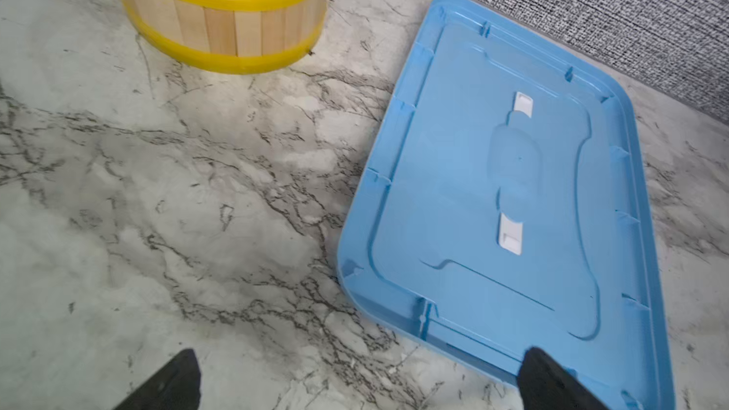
<question>After spinning the image a full circle, would the blue lid at (498, 250) lie left or right of centre?</question>
<answer>right</answer>
<question>If the gripper and the blue lid at (498, 250) were listed in the camera's left-to-right order, would the blue lid at (498, 250) come first?</question>
<answer>no</answer>
<question>If you read the photo like a line of English text, does the yellow steamer basket at (238, 29) come before or after the middle?</question>
<answer>before</answer>
